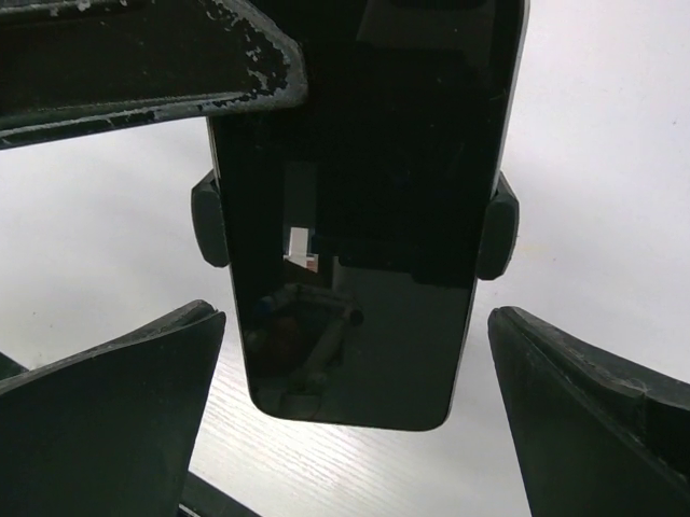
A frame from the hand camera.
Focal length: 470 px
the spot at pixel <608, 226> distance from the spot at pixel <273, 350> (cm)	27.9
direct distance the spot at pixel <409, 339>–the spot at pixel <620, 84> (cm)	31.9
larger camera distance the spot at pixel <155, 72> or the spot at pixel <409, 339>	spot at pixel <409, 339>
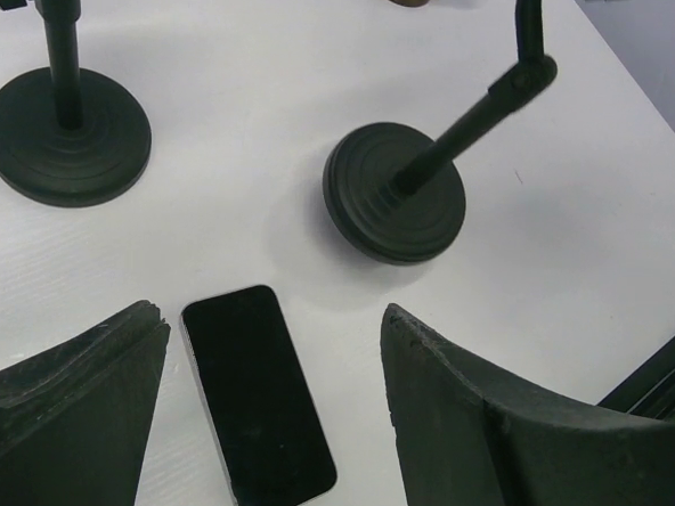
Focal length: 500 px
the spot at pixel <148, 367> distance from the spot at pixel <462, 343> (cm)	33.3
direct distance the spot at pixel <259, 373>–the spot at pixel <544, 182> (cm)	37.4
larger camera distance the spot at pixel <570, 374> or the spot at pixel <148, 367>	spot at pixel <570, 374>
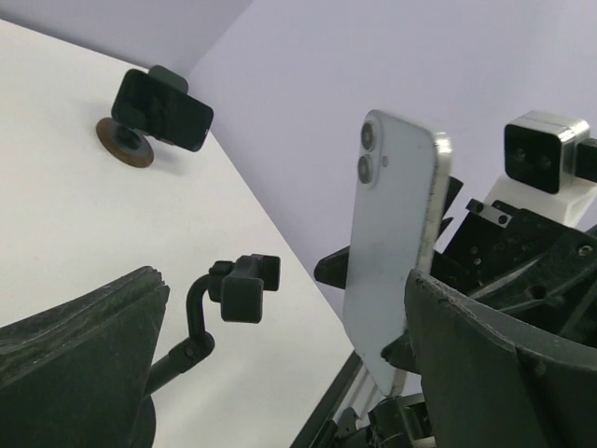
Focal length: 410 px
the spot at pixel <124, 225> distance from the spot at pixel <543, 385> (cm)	51.7
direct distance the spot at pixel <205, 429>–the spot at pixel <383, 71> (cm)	67.8
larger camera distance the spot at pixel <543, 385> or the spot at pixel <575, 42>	spot at pixel <575, 42>
